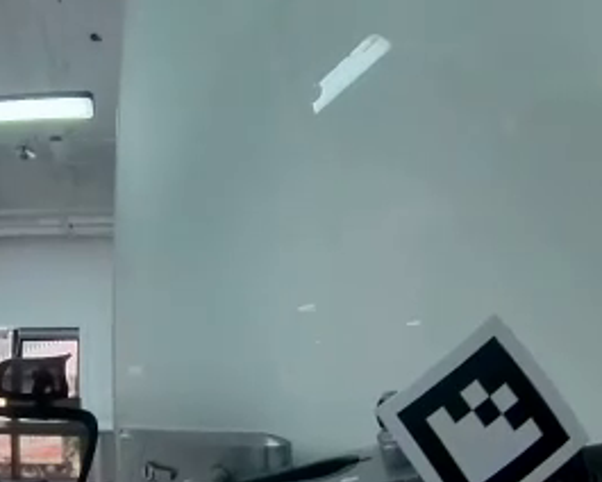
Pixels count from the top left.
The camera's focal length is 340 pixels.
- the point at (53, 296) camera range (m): 2.77
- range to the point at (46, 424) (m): 0.71
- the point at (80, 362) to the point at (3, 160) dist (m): 2.29
